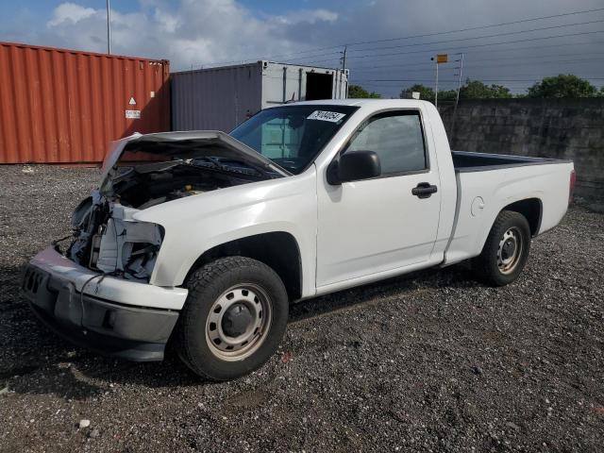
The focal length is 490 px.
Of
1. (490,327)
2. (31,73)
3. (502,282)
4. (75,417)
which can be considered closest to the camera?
(75,417)

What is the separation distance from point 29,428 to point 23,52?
1119cm

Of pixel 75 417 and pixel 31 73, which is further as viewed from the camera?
pixel 31 73

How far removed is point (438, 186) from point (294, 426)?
232 cm

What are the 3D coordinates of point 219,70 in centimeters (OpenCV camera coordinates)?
(-205, -388, 1223)

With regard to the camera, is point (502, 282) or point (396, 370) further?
point (502, 282)

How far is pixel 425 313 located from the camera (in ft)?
14.3

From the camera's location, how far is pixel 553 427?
2.81m

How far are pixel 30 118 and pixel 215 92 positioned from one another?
438 cm

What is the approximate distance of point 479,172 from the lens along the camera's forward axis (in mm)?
4539

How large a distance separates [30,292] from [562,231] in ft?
25.3

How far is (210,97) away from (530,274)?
939 cm

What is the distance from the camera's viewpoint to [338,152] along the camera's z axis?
3531 mm

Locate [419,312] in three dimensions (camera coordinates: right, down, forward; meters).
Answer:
(1.04, 0.77, 4.37)

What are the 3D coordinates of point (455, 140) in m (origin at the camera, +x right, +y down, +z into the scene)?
(4.23, -2.38, 13.59)

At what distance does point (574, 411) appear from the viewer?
2.99 meters

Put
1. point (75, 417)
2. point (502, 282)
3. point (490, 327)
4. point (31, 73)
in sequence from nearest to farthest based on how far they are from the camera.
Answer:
point (75, 417) < point (490, 327) < point (502, 282) < point (31, 73)

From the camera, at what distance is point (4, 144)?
37.2 feet

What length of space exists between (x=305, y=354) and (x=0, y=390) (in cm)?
190

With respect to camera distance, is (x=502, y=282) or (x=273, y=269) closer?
(x=273, y=269)

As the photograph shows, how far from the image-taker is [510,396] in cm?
310

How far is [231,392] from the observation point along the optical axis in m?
3.03

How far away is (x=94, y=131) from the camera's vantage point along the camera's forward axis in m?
12.5
